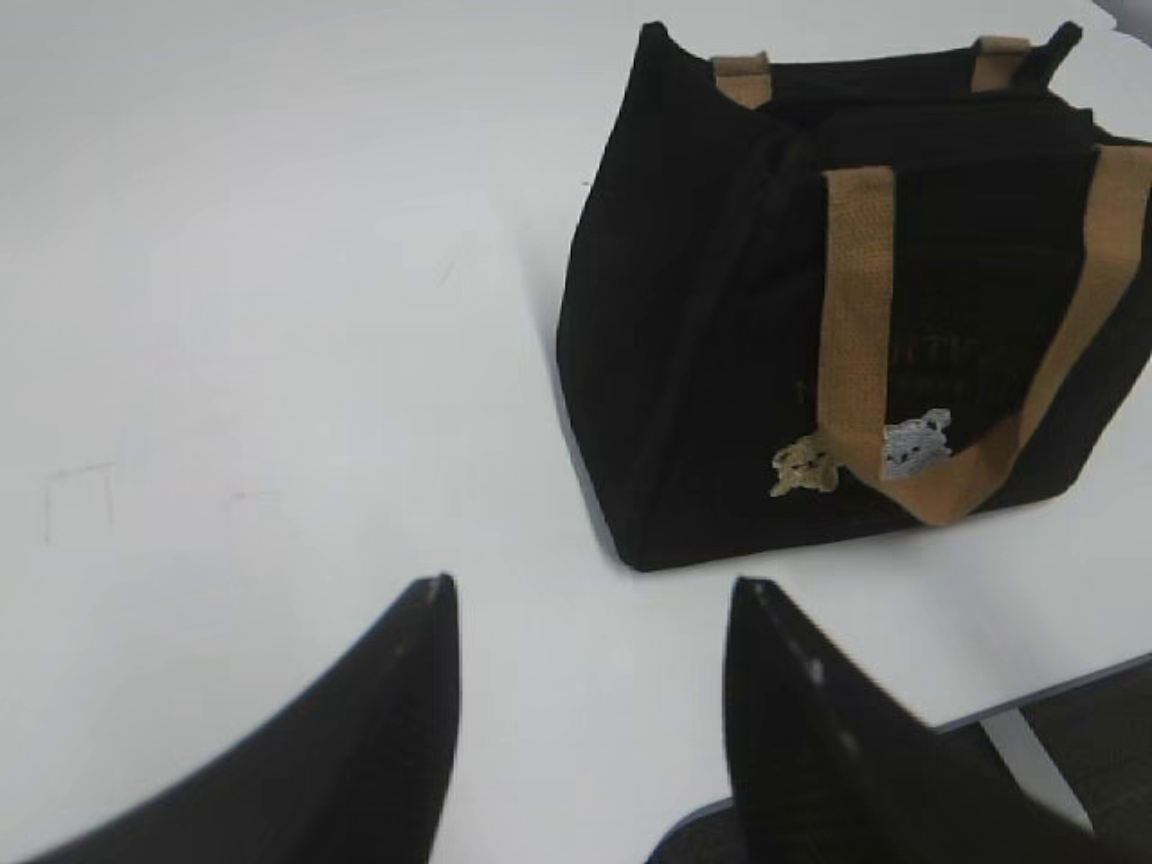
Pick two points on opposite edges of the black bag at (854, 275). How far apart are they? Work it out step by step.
Physical size ≈ 23.2 cm
Edge pixels: (854, 62), (854, 539)
Size in pixels = 539 - 62 = 477 px
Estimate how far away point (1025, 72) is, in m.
0.41
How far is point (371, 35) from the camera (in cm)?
82.4
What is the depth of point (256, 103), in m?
0.73
